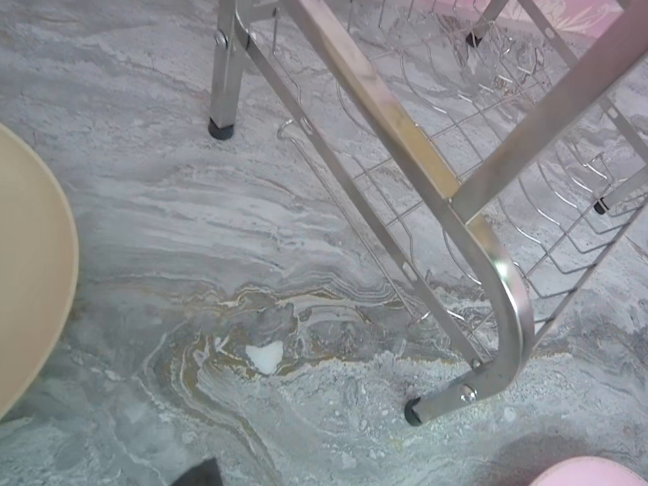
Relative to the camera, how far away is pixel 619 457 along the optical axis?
31.9cm

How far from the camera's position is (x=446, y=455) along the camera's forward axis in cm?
28.5

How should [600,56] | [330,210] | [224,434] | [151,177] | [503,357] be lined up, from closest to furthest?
[600,56], [503,357], [224,434], [151,177], [330,210]

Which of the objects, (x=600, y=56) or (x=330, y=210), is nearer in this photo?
(x=600, y=56)

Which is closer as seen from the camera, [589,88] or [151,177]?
[589,88]

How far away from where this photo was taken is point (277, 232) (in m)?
0.321

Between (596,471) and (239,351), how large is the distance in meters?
0.259

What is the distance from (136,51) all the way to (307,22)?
19.6 centimetres

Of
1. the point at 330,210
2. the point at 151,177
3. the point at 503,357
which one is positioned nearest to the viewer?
the point at 503,357

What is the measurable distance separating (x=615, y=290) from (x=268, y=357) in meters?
0.336

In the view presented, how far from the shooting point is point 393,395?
293mm

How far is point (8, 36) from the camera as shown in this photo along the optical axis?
1.081 feet

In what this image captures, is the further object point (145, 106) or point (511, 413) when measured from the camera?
point (145, 106)

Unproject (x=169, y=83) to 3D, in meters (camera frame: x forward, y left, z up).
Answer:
(0.348, 0.103, 0.106)

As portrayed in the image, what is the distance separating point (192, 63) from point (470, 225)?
26.8 cm

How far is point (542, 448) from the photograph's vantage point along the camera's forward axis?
1.000 feet

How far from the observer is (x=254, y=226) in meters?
0.319

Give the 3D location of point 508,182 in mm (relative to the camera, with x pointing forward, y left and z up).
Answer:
(146, -65, 20)

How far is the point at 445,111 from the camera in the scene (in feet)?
1.388

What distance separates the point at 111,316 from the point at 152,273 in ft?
0.095

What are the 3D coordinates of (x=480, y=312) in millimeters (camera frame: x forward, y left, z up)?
(337, -124, -52)

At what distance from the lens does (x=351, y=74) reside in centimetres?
19.1

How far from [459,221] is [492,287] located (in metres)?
0.029
